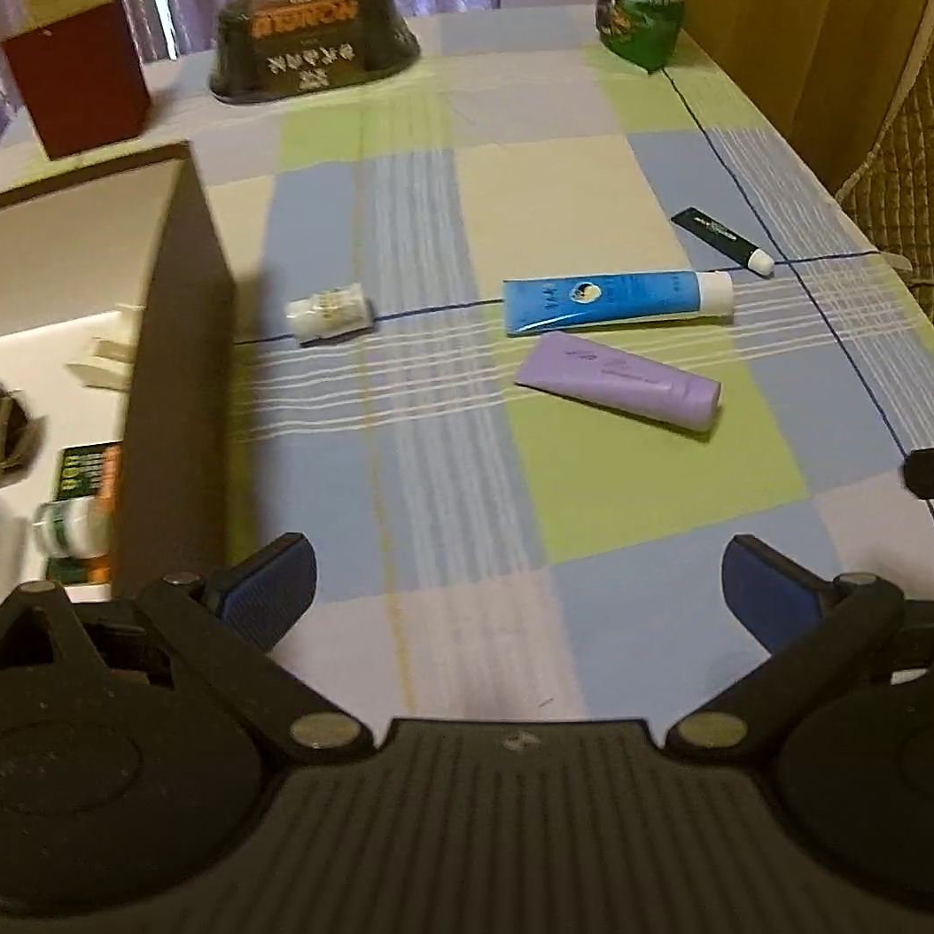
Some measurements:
With col = int(2 * x / width), which index would the brown box at (74,65) get, column 1 or column 0?
column 0
In standard pixel coordinates, does the purple tube at (562,364) have a smaller x-coordinate than the small white bottle at (330,312)?
no
Would a robot that believes the small white bottle at (330,312) is further right than the blue tube at (577,300) in this view be mistaken?
yes
